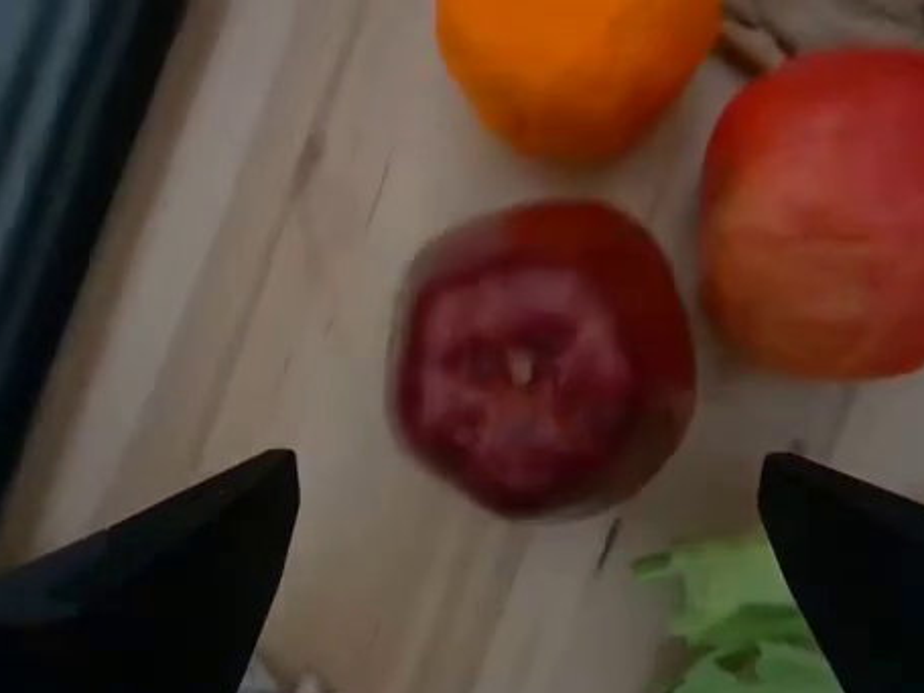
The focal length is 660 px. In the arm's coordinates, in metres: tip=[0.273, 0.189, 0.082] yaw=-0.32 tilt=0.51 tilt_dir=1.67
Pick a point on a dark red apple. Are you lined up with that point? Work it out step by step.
Dark red apple: at (539, 356)
Going straight down, the gripper lands at: (546, 485)
Gap right in the picture ≈ -0.001 m
Gap up in the picture ≈ 0.022 m
Picture right, in the arm's axes = (cos(yaw), sin(yaw)) = (cos(-0.32), sin(-0.32)) = (0.949, -0.315)
Picture up, in the arm's axes = (-sin(yaw), cos(yaw)) = (0.315, 0.949)
Move = gap right × picture right + gap up × picture up = -0.001 × (0.949, -0.315) + 0.022 × (0.315, 0.949) = (0.006, 0.021) m
Goal = tip + move = (0.273, 0.189) + (0.006, 0.021) = (0.279, 0.210) m
Length of the move = √(0.006² + 0.021²) = 0.022 m
Lined up (within 0.02 m)? 0.022 ≥ 0.02, so no
